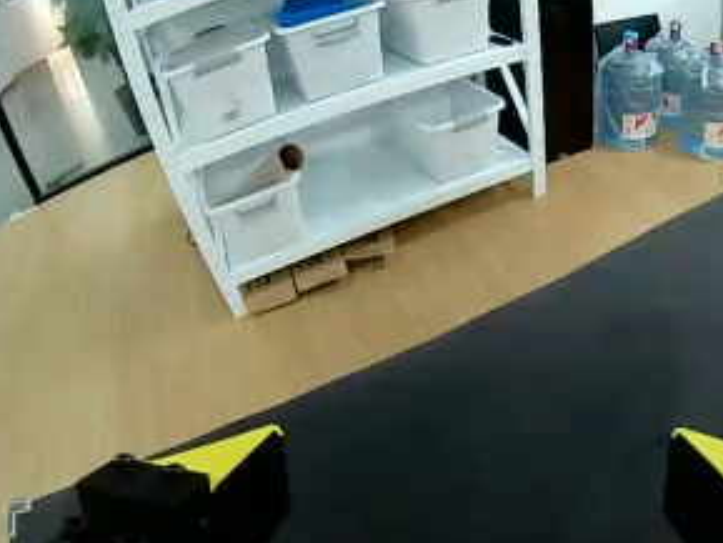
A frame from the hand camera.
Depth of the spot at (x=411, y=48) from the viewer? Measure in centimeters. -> 140.8
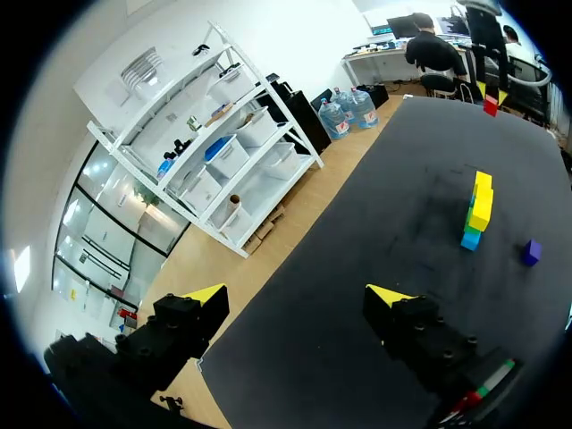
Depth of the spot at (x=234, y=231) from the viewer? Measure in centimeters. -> 146.5
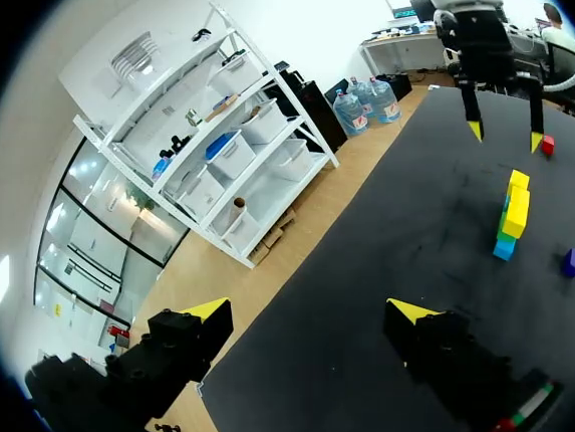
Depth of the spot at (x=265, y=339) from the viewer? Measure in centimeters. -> 35.3
